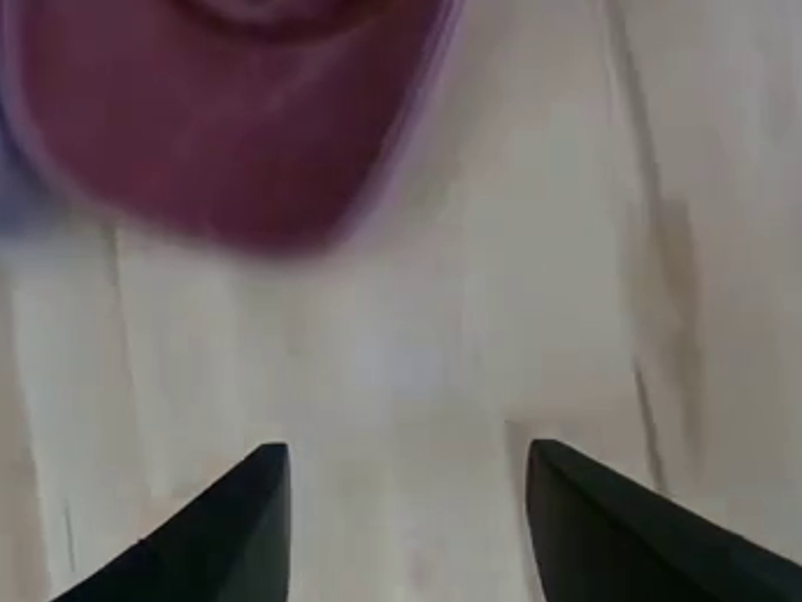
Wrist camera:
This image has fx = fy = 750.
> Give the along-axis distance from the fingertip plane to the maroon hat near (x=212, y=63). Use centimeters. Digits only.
18.2
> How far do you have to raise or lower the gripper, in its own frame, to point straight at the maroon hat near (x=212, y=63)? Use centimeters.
6.1 up
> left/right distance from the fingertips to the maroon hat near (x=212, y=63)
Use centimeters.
5.9 to the left
